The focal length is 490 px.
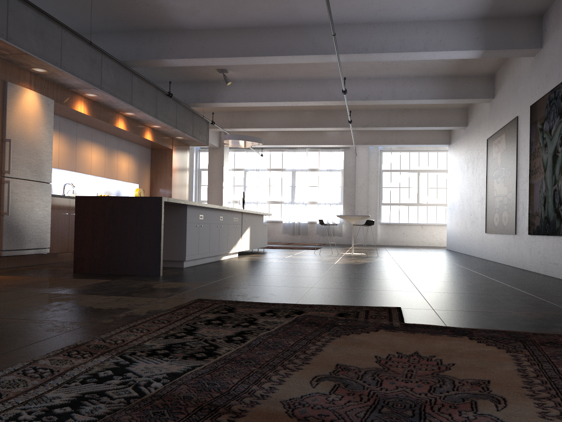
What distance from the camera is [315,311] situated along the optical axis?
3.53 m

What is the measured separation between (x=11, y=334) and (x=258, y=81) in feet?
30.5

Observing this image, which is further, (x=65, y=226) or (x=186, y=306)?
(x=65, y=226)

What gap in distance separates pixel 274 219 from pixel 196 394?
18.1 meters

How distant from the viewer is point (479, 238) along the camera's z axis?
1155cm

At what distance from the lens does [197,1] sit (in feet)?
23.8

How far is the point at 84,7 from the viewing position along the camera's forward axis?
7.54 m

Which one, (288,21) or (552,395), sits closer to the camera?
(552,395)

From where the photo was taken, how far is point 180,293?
4.42 metres

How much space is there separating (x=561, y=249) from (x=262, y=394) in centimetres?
612

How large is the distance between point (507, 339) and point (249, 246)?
8384 mm

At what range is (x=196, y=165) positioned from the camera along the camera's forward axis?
794 inches

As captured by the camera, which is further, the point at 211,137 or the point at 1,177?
the point at 211,137

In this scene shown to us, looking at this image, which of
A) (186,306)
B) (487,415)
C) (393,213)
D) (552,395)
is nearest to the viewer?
(487,415)

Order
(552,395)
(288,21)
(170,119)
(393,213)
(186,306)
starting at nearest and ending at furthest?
1. (552,395)
2. (186,306)
3. (288,21)
4. (170,119)
5. (393,213)

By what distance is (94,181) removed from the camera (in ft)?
32.2

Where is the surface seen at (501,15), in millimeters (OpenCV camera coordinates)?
(3092, -3189, 7512)

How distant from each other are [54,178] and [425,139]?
1159 centimetres

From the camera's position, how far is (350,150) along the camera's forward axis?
63.3ft

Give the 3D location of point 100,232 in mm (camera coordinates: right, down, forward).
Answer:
(-2480, 136, 5998)

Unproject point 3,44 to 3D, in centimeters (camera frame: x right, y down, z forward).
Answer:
(-354, -209, 576)

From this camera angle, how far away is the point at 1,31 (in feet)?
18.4

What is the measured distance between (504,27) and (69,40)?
650 cm
